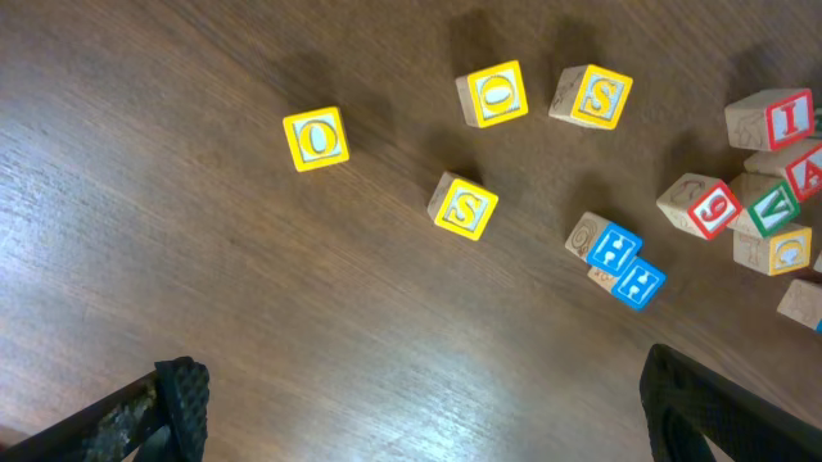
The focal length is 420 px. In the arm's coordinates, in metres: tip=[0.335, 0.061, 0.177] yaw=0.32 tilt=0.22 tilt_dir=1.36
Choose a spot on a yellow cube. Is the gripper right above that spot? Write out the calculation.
Yellow cube: at (315, 134)
Where the gripper would land: (378, 207)
Gap right in the image ~ -0.034 m
Gap up in the image ~ 0.049 m
Image right, in the arm's axes = (cos(yaw), sin(yaw)) = (cos(0.32), sin(0.32)) = (0.949, 0.315)
Image up, in the arm's axes = (-sin(yaw), cos(yaw)) = (-0.315, 0.949)
Move = gap right * image right + gap up * image up = -0.034 * (0.949, 0.315) + 0.049 * (-0.315, 0.949) = (-0.048, 0.036) m
Goal = tip + move = (0.335, 0.061) + (-0.048, 0.036) = (0.287, 0.097) m
Distance to move = sqrt((-0.048)**2 + 0.036**2) = 0.060 m
Lined up (within 0.02 m)? 0.060 >= 0.02, so no
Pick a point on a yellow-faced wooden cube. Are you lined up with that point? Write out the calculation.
Yellow-faced wooden cube: at (464, 203)
Where the gripper would land: (378, 207)
Gap right in the image ~ 0.051 m
Gap up in the image ~ 0.008 m
Image right, in the arm's axes = (cos(yaw), sin(yaw)) = (cos(0.32), sin(0.32)) = (0.949, 0.315)
Image up, in the arm's axes = (-sin(yaw), cos(yaw)) = (-0.315, 0.949)
Move = gap right * image right + gap up * image up = 0.051 * (0.949, 0.315) + 0.008 * (-0.315, 0.949) = (0.046, 0.024) m
Goal = tip + move = (0.335, 0.061) + (0.046, 0.024) = (0.381, 0.085) m
Distance to move = sqrt(0.046**2 + 0.024**2) = 0.052 m
Lined up (within 0.02 m)? 0.052 >= 0.02, so no
